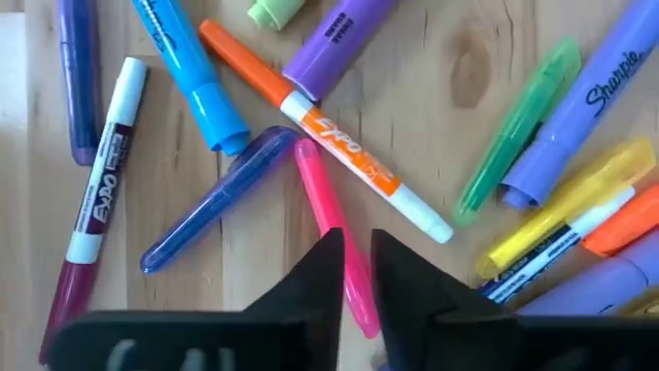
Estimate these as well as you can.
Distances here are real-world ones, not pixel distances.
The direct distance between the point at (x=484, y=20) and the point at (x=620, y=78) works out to 57 millimeters.
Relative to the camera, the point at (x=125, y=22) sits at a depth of 144 millimeters.
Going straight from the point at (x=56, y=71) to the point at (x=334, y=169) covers 130 millimeters.
